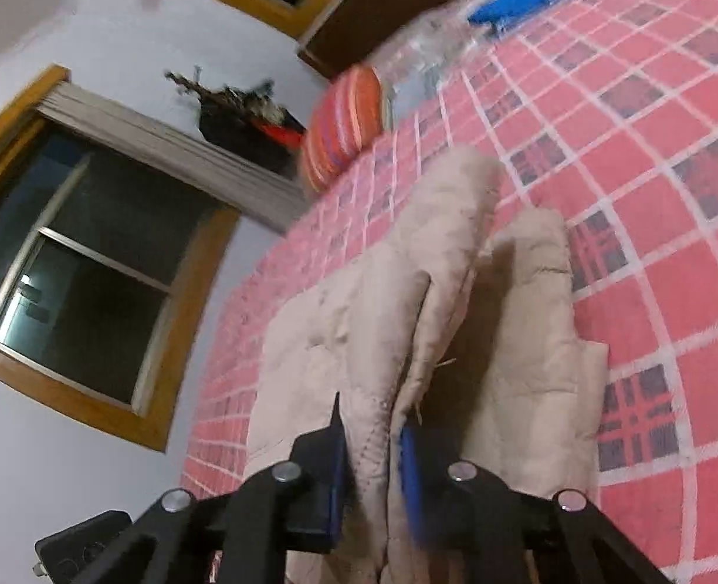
(1) Work out how far the spot at pixel [673, 291] is from the camera's viewpoint.
Solution: It's about 0.12 metres away.
(2) I'd like to know how much farther the spot at pixel [220, 141] is than the spot at pixel [168, 511] from where the camera is.
Solution: 1.93 metres more distance.
(3) Is it more than 1.1 metres from the camera to the spot at pixel [131, 201]? (Y/N)
Solution: Y
(4) What's the distance from my viewpoint to the spot at pixel [83, 300]?
Solution: That's 1.45 metres.
(5) What distance separates the spot at pixel [98, 253] from the camera?
Solution: Depth: 1.55 metres.
(6) In this picture, how far from the camera is the spot at pixel [240, 225]?
Solution: Somewhere near 2.02 metres.
(7) Please estimate how far the spot at pixel [131, 201] lies from the spot at pixel [168, 511].
Solution: Straight line: 2.17 metres.
